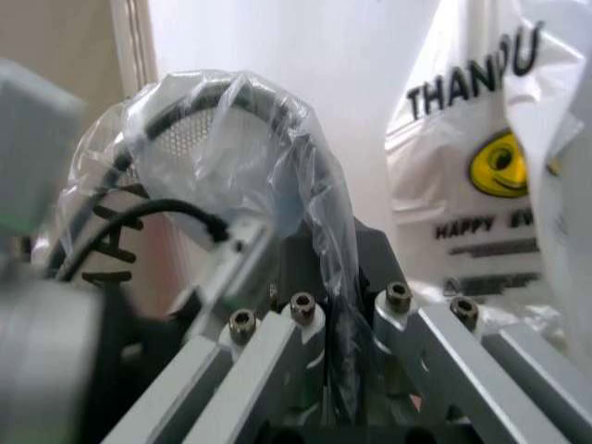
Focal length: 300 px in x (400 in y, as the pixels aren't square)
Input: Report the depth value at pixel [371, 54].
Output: ~0.454 metres
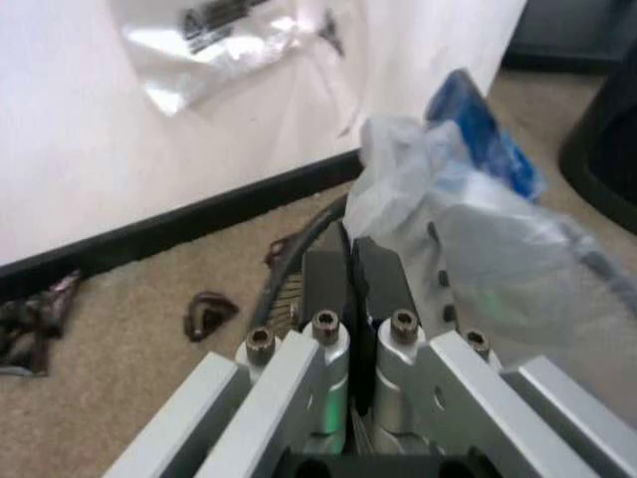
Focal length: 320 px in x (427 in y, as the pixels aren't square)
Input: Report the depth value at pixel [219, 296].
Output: ~0.448 metres
